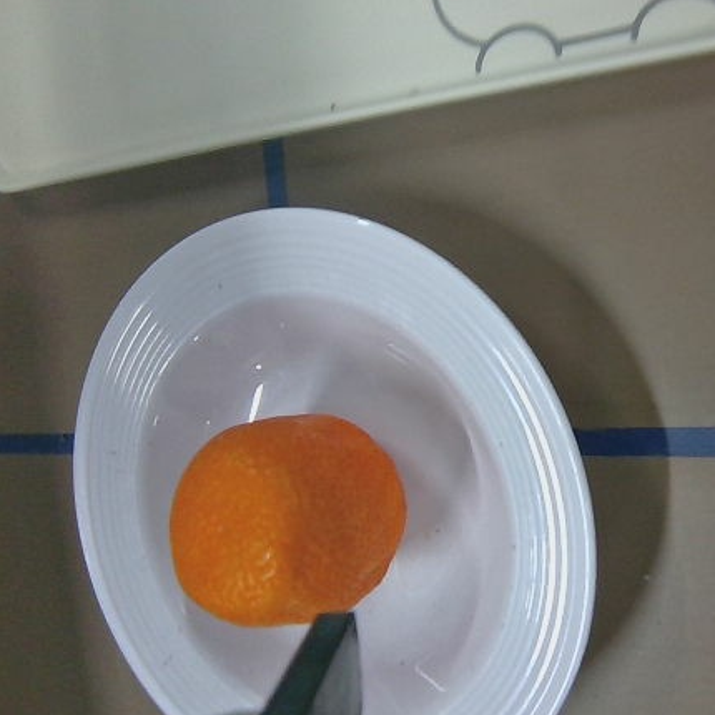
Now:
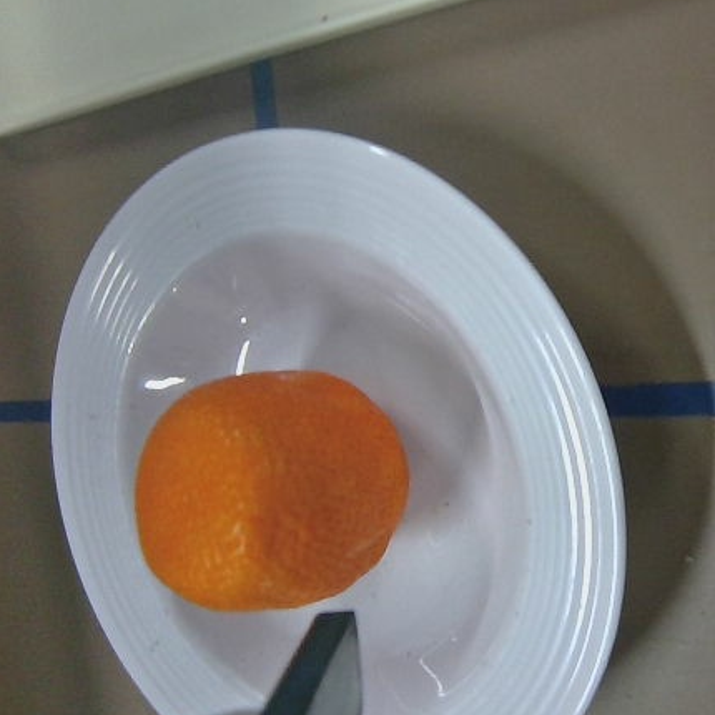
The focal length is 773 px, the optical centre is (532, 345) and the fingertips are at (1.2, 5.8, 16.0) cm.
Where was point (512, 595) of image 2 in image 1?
[497, 610]
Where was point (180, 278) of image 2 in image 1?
[200, 330]
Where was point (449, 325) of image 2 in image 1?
[444, 376]
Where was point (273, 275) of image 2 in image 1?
[287, 329]
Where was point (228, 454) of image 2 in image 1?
[261, 491]
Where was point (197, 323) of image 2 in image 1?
[214, 369]
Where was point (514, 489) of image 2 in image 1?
[500, 518]
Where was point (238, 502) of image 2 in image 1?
[270, 532]
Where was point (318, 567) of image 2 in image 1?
[335, 587]
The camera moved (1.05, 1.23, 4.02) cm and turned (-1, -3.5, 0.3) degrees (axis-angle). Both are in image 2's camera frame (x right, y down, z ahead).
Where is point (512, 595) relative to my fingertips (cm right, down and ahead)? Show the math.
Match in image 1: (497, 610)
Lens distortion: small
Corrected for the turn = (497, 610) rotated by (1, 3.5, -0.3) degrees = (546, 595)
Parallax in x = 546 − 512 = 34 px
Pixels from centre = 546 − 532 = 14 px
Depth = (focal length × move right − pixels from centre × move ahead) / parallax = (773 × 1.05 − 14 × 4.02) / 34 = (811.65 − 56.28) / 34 = 755.37 / 34 = 22.2 cm
Right of the camera = (x − centre x) × depth / focal length = (512 − 532) × 22.2 / 773 = -0.6 cm
Down from the camera = (y − centre y) × depth / focal length = (595 − 345) × 22.2 / 773 = 7.2 cm
Offset = (right, down, depth) − fingertips = (-0.6, 7.2, 22.2) − (1.2, 5.8, 16.0) = (-1.8, 1.4, 6.2) cm
Between the fingers? no
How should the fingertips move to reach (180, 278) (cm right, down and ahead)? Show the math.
Match in image 1: (200, 330)
Lens distortion: small
Corrected for the turn = (200, 330) rotated by (1, 3.5, -0.3) degrees = (254, 319)
Parallax in x = 254 − 180 = 74 px
Pixels from centre = 254 − 532 = -278 px
Depth = (focal length × move right − pixels from centre × move ahead) / parallax = (773 × 1.05 − (-278) × 4.02) / 74 = (811.65 − (-1117.56)) / 74 = 1929.21 / 74 = 26.1 cm
Right of the camera = (x − centre x) × depth / focal length = (180 − 532) × 26.1 / 773 = -11.9 cm
Down from the camera = (y − centre y) × depth / focal length = (278 − 345) × 26.1 / 773 = -2.3 cm
Offset = (right, down, depth) − fingertips = (-11.9, -2.3, 26.1) − (1.2, 5.8, 16.0) = (-13.1, -8.1, 10.1) cm
Between the fingers? no
